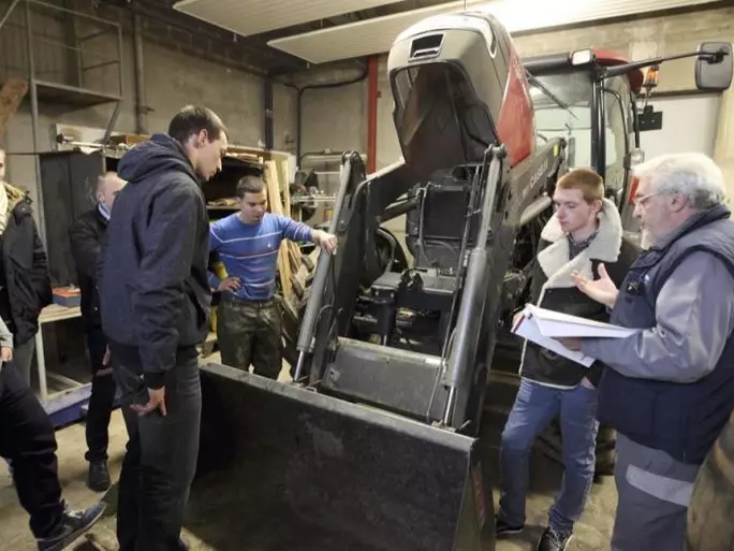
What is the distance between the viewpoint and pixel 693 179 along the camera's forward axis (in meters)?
1.34

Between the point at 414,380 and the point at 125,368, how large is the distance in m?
1.08

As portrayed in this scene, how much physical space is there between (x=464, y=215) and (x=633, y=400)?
3.81ft

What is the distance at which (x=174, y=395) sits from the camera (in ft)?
5.45

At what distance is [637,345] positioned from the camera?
1.31 meters

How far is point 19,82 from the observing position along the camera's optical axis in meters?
4.07

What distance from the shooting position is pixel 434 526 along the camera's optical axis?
64.0 inches

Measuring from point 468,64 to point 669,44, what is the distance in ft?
17.0

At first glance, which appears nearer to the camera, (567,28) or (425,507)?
(425,507)

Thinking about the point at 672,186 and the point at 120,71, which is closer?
the point at 672,186

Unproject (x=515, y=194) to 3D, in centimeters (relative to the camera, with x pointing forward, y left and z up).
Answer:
(216, -65, 35)

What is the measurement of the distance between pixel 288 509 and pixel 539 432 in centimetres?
107

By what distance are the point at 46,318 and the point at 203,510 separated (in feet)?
6.13

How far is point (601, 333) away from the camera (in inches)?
53.8

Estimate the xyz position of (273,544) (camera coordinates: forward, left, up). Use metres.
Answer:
(1.89, 0.36, -1.03)

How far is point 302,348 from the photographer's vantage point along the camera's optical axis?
7.01 feet

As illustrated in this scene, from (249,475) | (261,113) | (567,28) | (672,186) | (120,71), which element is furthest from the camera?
(261,113)

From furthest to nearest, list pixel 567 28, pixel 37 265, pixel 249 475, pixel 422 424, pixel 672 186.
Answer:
pixel 567 28 > pixel 37 265 > pixel 249 475 > pixel 422 424 > pixel 672 186

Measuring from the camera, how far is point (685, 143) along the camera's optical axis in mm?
5838

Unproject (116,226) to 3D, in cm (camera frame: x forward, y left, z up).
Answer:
(161, 82, 16)

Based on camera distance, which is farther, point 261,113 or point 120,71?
point 261,113

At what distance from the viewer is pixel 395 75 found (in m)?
2.21

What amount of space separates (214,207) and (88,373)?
1.84 m
